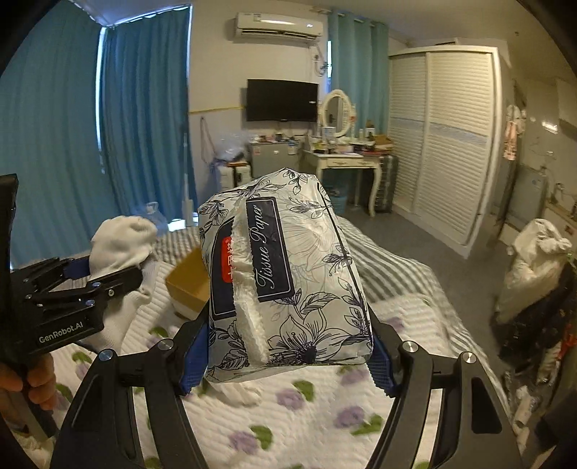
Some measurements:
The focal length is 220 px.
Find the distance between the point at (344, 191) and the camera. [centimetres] 227.8 centimetres.
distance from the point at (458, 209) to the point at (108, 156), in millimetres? 3411 millimetres.
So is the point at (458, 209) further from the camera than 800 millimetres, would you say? Yes.
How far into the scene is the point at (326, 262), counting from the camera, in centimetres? 9.3 centimetres.
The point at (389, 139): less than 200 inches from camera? Yes.
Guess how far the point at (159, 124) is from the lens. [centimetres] 164.3 centimetres.
